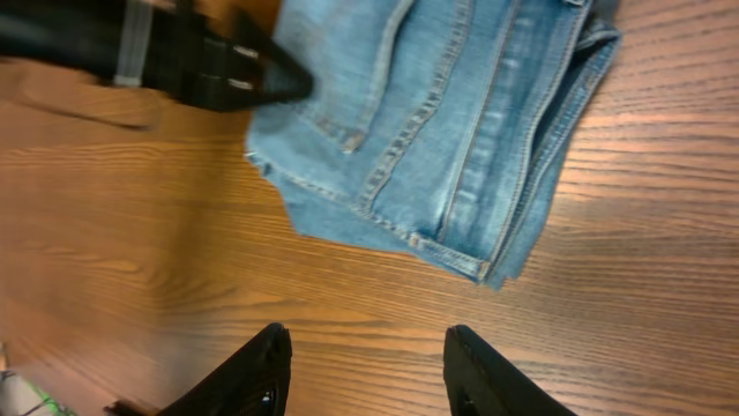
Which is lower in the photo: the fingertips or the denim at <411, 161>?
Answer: The fingertips.
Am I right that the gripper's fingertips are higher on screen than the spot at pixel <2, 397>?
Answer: Yes.
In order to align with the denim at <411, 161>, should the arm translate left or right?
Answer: Right.
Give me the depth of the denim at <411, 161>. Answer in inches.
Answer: 11.4 inches.
